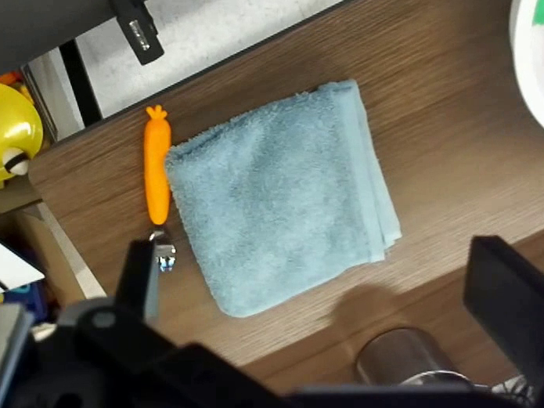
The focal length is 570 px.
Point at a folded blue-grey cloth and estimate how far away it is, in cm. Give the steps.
Location: (278, 201)
Endpoints: (188, 238), (379, 162)
Span in the image = √((379 − 188)² + (238 − 162)²) = 206 px
Physical span ≈ 16.4 cm
Distance from the camera = focal length × physical span ÷ span in the image = 570 × 16.4 ÷ 206 = 45.4 cm
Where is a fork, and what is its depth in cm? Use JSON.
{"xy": [157, 170], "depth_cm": 43.8}
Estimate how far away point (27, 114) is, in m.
0.92
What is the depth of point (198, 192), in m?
0.43
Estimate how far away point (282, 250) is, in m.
0.48
